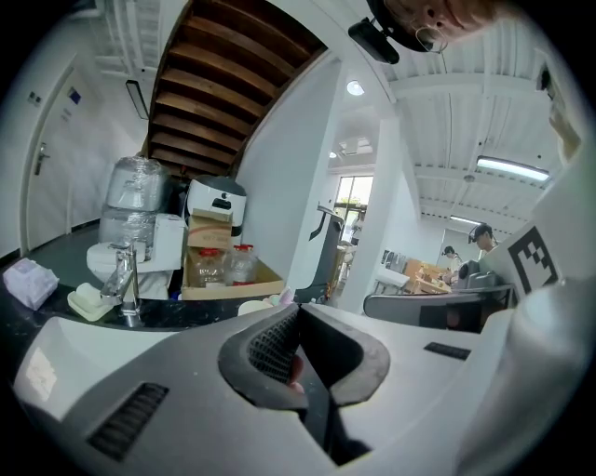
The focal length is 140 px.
Of the point at (216, 212) and the point at (317, 241), the one in front from the camera's view is the point at (216, 212).
Measured in 3D, the distance from the point at (322, 300) to the point at (243, 165) is 2.2 metres.
The range from the camera to the point at (378, 217) is 1.3 metres.
The picture puts the point at (322, 300) at a depth of 1.5 metres.
In this image, the depth of the point at (393, 125) is roughly 1.2 metres.
In camera coordinates, the point at (314, 203) has a depth of 0.9 metres.
